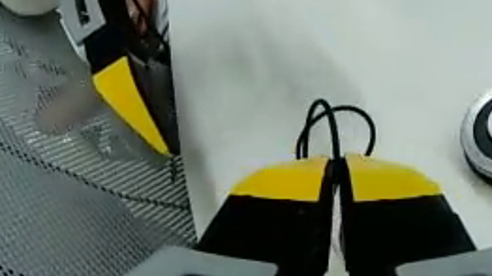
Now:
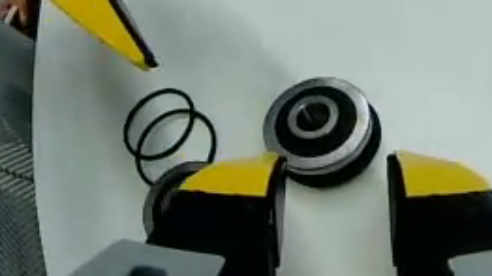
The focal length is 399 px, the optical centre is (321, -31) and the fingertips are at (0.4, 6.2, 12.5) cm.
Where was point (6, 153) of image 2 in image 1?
[128, 173]
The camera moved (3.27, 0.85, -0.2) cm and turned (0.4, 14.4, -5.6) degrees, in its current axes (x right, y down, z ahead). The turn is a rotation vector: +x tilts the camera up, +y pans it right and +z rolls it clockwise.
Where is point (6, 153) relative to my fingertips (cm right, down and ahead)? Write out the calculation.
In image 1: (128, 173)
Lens distortion: too large to triangulate
Depth ≈ 18.3 cm
Right of the camera ≈ -21.1 cm
Down from the camera ≈ 12.3 cm
Offset = (right, down, depth) − fingertips = (-21.1, 12.3, 18.3) − (0.4, 6.2, 12.5) = (-21.5, 6.1, 5.8) cm
Between the fingers? no
